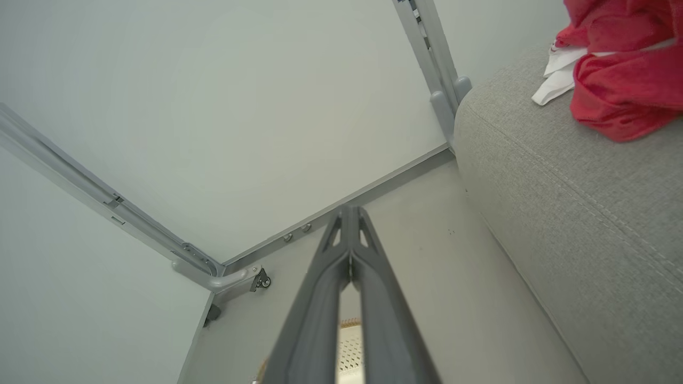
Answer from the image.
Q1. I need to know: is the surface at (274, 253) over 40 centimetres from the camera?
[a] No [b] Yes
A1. [b] Yes

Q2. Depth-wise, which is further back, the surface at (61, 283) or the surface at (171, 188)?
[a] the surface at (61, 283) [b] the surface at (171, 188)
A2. [b] the surface at (171, 188)

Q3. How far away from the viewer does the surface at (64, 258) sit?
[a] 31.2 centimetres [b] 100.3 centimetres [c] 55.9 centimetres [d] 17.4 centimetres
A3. [c] 55.9 centimetres

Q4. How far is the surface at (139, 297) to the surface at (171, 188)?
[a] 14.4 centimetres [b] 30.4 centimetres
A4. [b] 30.4 centimetres

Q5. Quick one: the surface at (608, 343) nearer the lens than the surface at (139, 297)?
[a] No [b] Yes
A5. [b] Yes

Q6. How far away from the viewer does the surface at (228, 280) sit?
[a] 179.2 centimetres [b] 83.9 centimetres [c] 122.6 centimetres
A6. [b] 83.9 centimetres

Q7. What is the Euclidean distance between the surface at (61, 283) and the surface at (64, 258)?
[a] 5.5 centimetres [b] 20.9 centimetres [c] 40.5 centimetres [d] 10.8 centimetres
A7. [a] 5.5 centimetres

